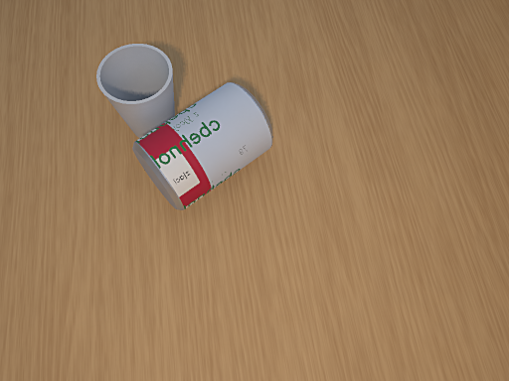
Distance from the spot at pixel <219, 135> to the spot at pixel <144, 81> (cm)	11.6
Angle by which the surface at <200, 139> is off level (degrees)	16
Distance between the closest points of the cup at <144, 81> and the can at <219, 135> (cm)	0.9
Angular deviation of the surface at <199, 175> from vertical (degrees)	35
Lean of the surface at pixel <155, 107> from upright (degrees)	7
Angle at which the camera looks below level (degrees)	67
